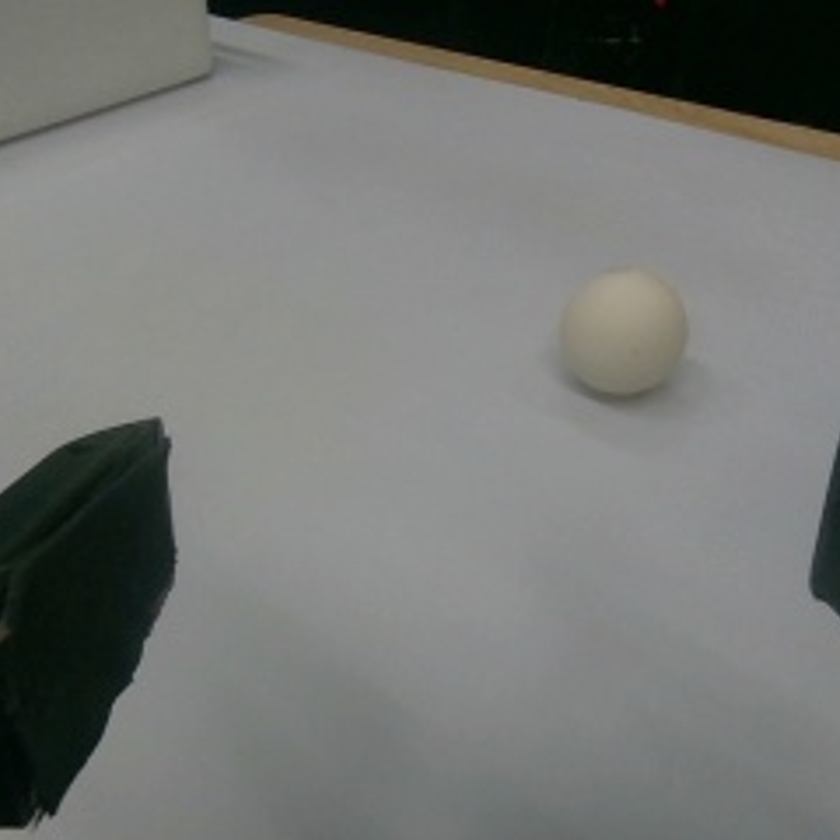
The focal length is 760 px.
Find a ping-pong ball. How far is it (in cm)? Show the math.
Location: (624, 330)
Edges: (561, 332), (687, 332)
Apparent size = 687 - 561 = 126 px
Real size ~ 3.9 cm
Depth = focal length * real size / apparent size = 760 * 3.9 / 126 = 23.5 cm
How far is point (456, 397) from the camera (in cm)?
26.0
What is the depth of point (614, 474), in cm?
23.2
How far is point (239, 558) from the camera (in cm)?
20.8
